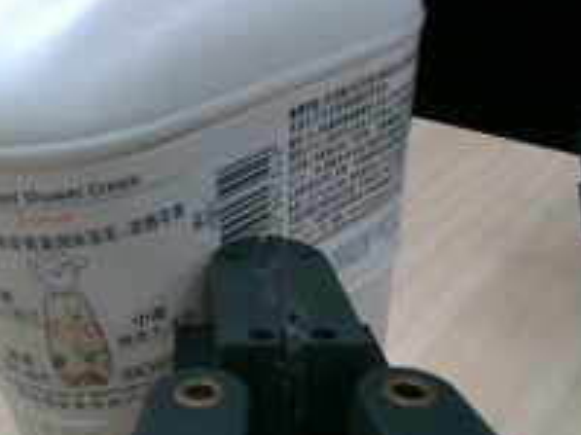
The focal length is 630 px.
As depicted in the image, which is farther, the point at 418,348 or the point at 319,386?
the point at 418,348

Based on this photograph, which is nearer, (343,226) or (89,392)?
(89,392)

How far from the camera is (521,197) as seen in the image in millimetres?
397

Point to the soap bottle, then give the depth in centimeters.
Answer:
(164,159), 8.5 centimeters

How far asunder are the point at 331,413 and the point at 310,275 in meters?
0.02

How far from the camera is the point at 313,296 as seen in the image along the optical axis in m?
0.09

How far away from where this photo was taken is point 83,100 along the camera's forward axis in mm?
77

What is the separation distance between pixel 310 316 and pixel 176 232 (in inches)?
0.90

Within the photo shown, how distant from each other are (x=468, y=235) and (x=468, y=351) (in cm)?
9.7

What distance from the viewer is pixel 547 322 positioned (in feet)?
0.98

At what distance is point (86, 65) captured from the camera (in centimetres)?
7.8

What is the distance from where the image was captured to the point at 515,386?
0.26m

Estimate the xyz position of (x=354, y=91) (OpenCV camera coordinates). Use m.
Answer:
(0.011, -0.021, 0.111)

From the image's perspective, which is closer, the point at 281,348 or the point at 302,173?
the point at 281,348

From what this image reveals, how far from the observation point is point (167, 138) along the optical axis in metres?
0.08

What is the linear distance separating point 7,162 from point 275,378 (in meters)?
0.04

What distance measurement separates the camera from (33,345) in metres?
0.09

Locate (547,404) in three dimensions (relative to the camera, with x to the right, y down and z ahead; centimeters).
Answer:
(9.9, 7.3, 25.6)
